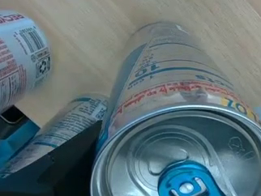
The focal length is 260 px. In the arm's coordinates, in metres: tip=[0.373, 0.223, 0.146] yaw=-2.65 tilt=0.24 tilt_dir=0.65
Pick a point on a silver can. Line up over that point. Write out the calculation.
Silver can: at (184, 163)
Where the gripper would land: (177, 135)
Gap right in the picture ≈ 0.006 m
Gap up in the picture ≈ 0.014 m, ignoring height (the point only appears below the landing spot because of the viewpoint)
Picture right, in the arm's axes = (cos(yaw), sin(yaw)) = (cos(-2.65), sin(-2.65)) = (-0.882, -0.472)
Picture up, in the arm's axes = (-sin(yaw), cos(yaw)) = (0.472, -0.882)
Move = gap right * picture right + gap up * picture up = 0.006 * (-0.882, -0.472) + 0.014 * (0.472, -0.882) = (0.001, -0.015) m
Goal = tip + move = (0.373, 0.223) + (0.001, -0.015) = (0.374, 0.208) m
Length of the move = sqrt(0.001^2 + (-0.015)^2) = 0.015 m
Lined up to begin with (within 0.02 m)? 0.015 < 0.02, so yes
